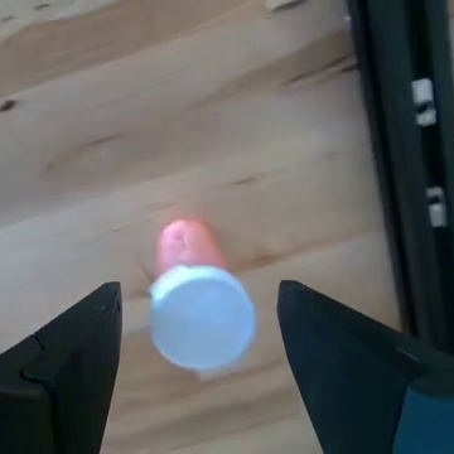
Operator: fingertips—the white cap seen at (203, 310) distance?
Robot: 0.9 centimetres away.
